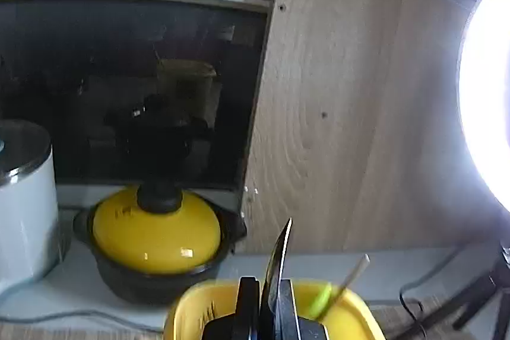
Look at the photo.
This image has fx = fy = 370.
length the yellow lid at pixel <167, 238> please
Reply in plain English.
The actual length of the yellow lid at pixel <167, 238> is close to 141 millimeters.

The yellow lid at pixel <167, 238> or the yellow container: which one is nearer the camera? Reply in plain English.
Of the yellow lid at pixel <167, 238> and the yellow container, the shallower in depth is the yellow container.

